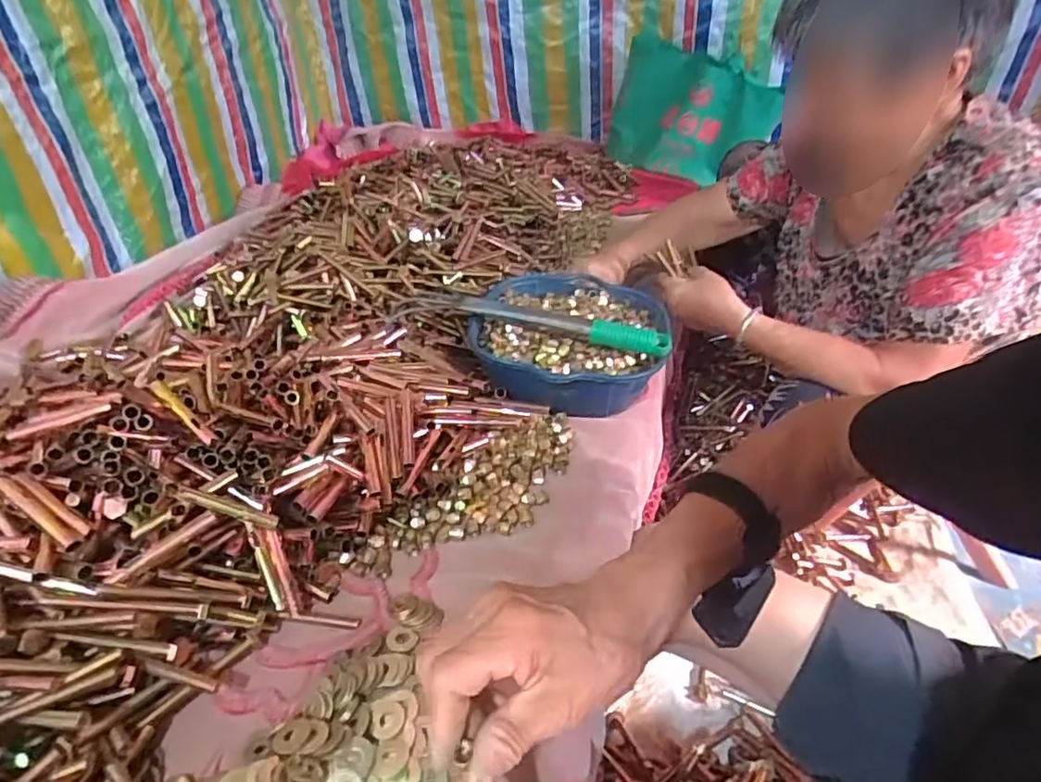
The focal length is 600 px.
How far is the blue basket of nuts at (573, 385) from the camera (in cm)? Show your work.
Edge pixels: (466, 335), (671, 335)
Actual size across the view ≈ 25.2 cm
Size in the image = 671 - 466 = 205 px
Distance = focal length × actual size / size in the image = 600 × 25.2 / 205 = 73.8 cm
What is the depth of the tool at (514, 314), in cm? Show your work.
Edge pixels: (405, 301), (671, 343)
Actual size across the view ≈ 31.2 cm
Size in the image = √((671 - 405)² + (343 - 301)²) = 269 px
Distance = focal length × actual size / size in the image = 600 × 31.2 / 269 = 69.6 cm
